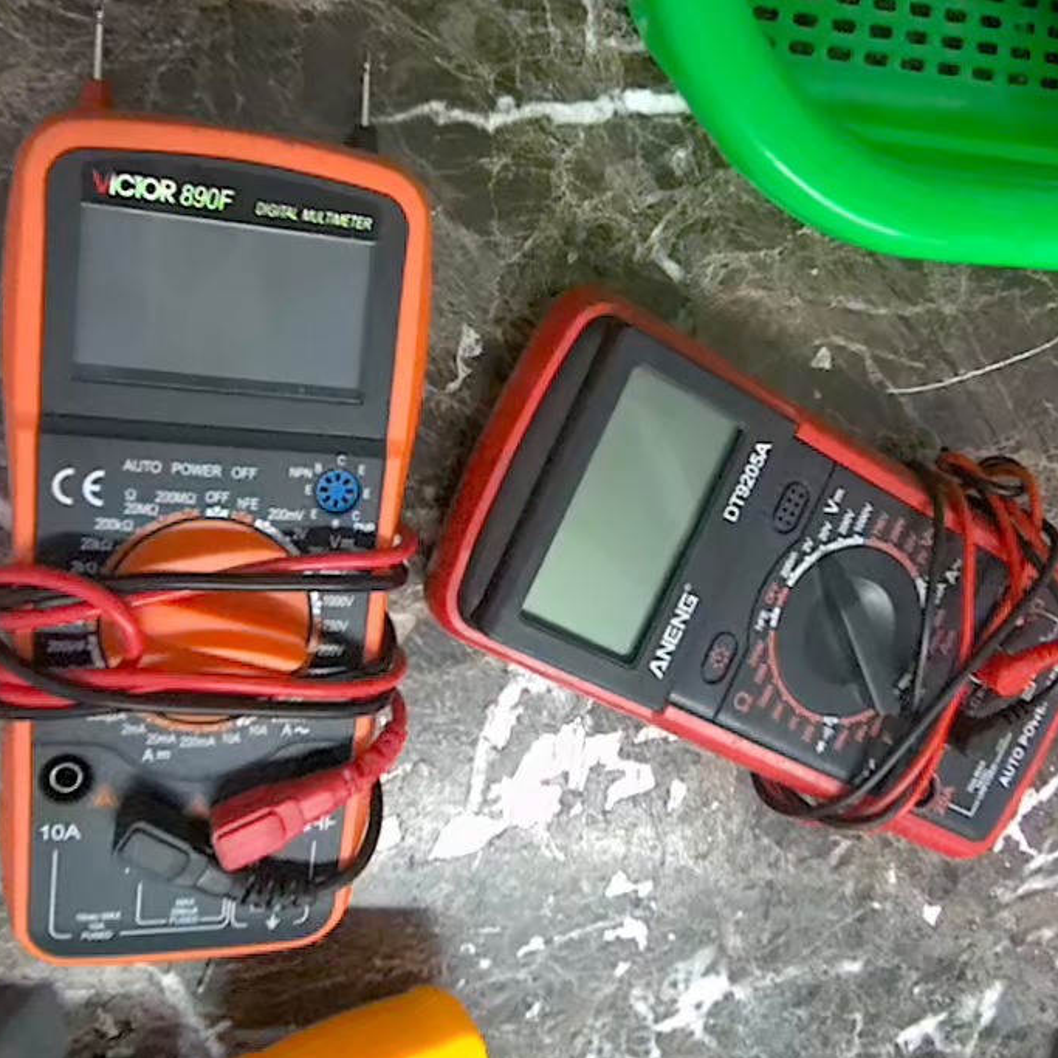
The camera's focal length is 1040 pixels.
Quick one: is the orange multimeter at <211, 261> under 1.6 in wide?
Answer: No.
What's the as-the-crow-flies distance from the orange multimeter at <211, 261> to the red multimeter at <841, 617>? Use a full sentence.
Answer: The distance of the orange multimeter at <211, 261> from the red multimeter at <841, 617> is about 6.9 in.
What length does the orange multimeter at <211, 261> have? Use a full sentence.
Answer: Tip to tip, the orange multimeter at <211, 261> measures about 6.5 in.
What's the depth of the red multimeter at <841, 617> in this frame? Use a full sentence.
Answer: The camera sees the red multimeter at <841, 617> at a depth of 10.7 in.
